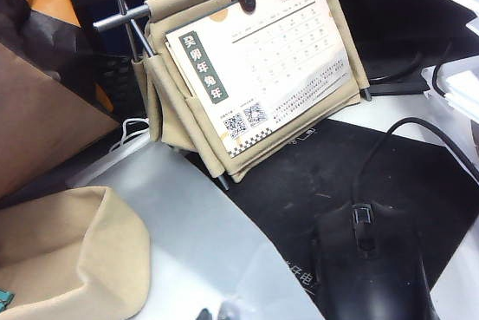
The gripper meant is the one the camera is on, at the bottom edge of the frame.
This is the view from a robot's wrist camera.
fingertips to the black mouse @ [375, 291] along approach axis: 7 cm.
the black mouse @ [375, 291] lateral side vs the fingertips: Right.
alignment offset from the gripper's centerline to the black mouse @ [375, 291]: Right 7 cm, then down 8 cm.
